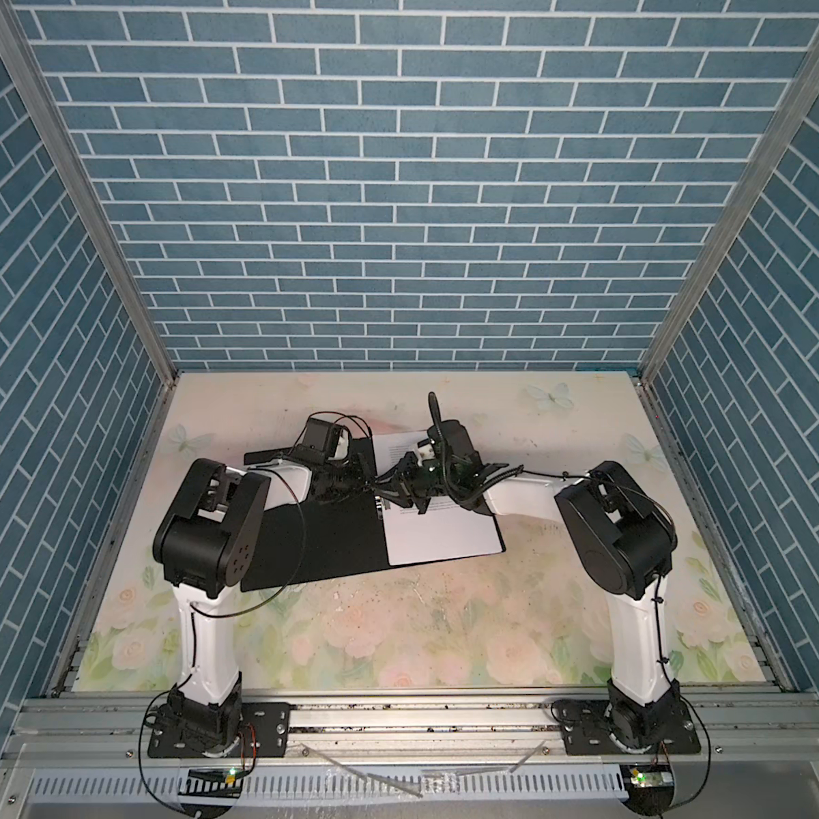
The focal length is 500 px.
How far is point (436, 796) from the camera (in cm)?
70.4
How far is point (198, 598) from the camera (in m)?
0.563
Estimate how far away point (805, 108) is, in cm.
80.6
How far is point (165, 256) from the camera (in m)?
1.037
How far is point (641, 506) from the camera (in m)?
0.575
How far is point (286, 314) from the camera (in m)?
1.153
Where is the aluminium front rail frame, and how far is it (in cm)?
(87, 754), 73.7 cm
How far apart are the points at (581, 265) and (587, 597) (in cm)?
66.2
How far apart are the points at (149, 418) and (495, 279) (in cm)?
86.5
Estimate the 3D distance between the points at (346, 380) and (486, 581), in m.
0.579
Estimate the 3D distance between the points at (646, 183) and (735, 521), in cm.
66.4
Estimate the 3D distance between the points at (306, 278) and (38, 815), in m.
0.982
